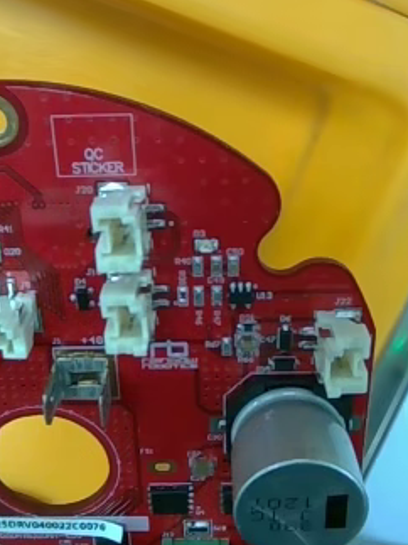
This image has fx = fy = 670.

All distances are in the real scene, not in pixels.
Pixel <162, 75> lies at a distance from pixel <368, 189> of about 8 cm.
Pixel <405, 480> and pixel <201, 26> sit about 19 cm from each other.
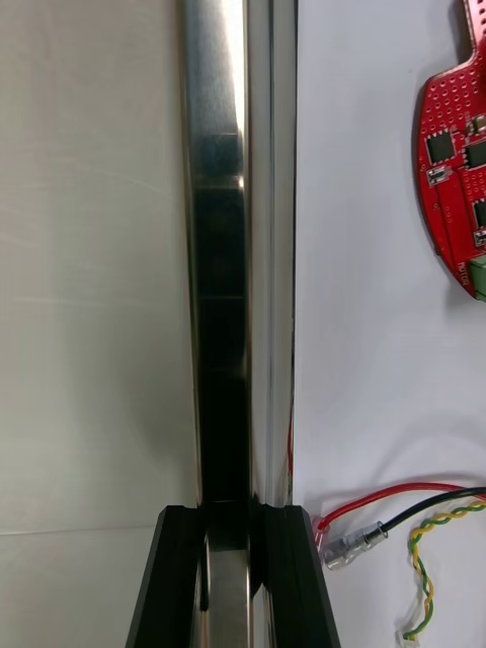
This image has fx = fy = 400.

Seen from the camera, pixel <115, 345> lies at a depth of 11 cm.
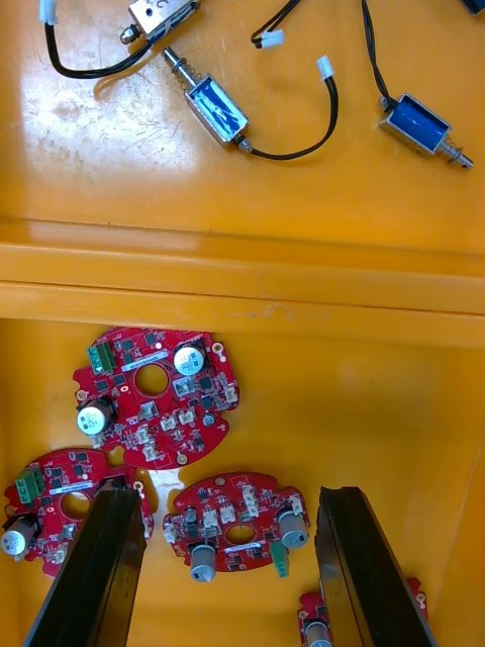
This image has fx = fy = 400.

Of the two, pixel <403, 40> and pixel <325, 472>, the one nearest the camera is pixel <403, 40>.
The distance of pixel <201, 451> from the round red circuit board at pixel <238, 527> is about 7 cm.
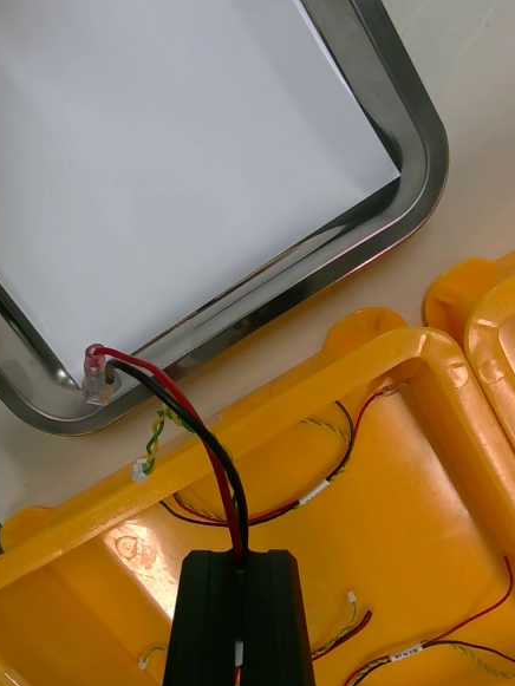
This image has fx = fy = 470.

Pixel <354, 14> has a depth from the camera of 20 cm.
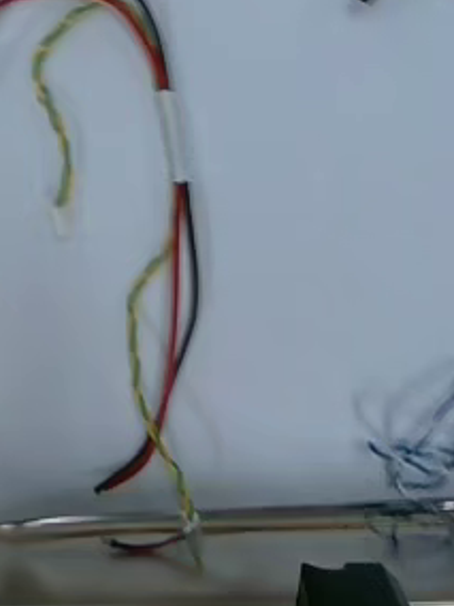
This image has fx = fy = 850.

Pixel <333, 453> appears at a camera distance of 25 cm.
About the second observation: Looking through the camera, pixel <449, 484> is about 12 cm away.
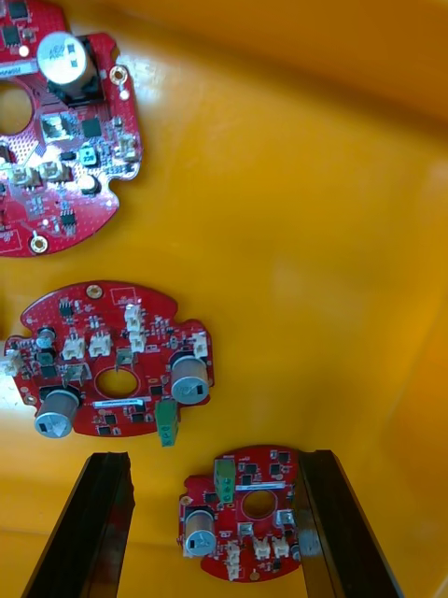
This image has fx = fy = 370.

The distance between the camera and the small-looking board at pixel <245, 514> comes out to 21 cm.
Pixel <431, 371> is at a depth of 18 cm.
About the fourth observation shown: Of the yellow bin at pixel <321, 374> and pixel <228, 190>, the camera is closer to the yellow bin at pixel <321, 374>.
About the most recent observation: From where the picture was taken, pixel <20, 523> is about 21 cm away.
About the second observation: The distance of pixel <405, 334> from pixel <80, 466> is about 10 cm.
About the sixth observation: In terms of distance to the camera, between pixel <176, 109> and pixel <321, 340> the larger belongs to pixel <321, 340>.
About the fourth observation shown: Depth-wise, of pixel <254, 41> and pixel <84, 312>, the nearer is pixel <254, 41>.
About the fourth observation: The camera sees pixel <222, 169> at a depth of 24 cm.
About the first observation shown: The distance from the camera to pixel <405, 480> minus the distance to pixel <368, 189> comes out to 10 cm.
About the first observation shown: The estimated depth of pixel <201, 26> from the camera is 14 cm.
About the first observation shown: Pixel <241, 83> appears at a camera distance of 20 cm.
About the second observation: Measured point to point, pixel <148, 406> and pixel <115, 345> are 2 cm apart.
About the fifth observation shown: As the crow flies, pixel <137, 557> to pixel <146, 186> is 11 cm.
